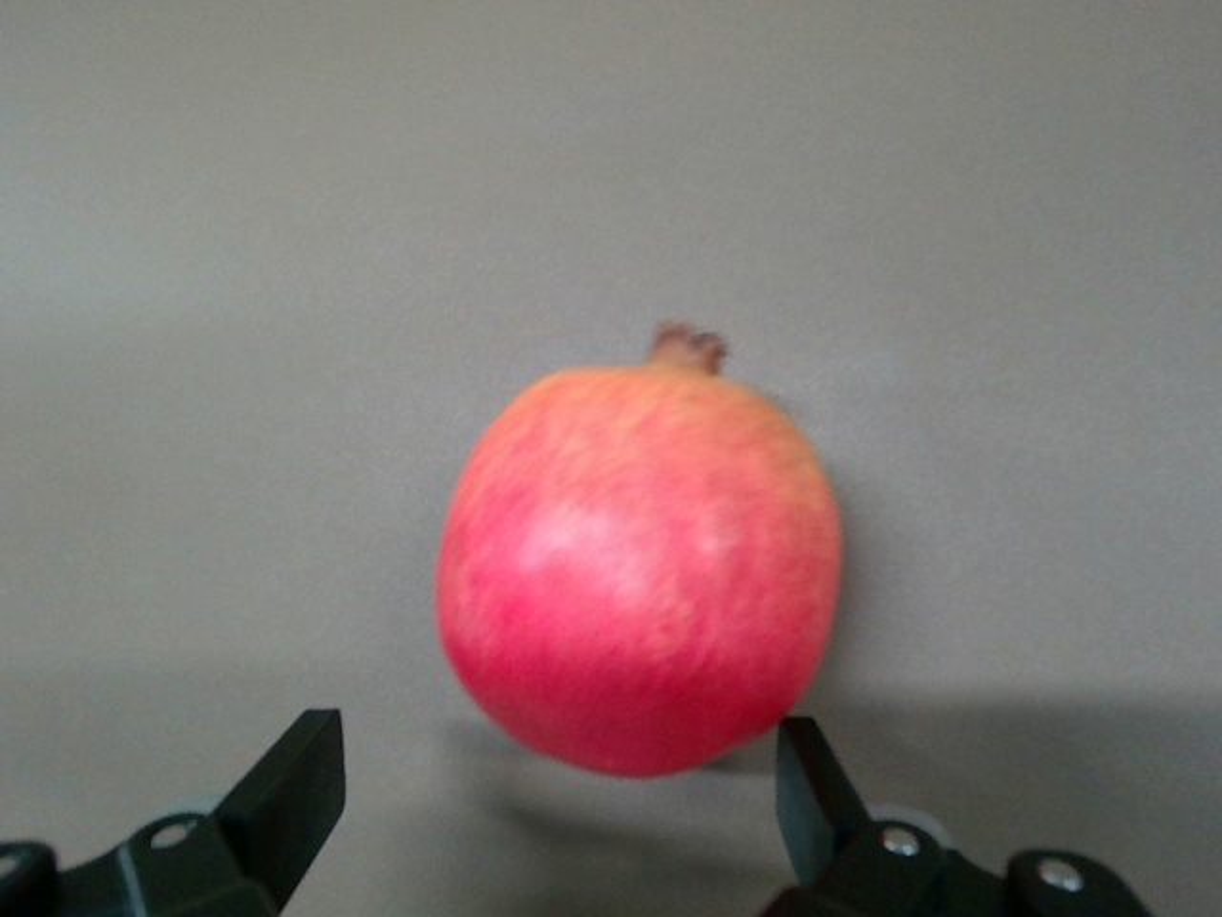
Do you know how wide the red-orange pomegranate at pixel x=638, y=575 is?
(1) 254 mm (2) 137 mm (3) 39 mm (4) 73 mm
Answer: (4) 73 mm
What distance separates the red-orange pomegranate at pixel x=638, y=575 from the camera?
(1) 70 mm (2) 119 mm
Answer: (2) 119 mm
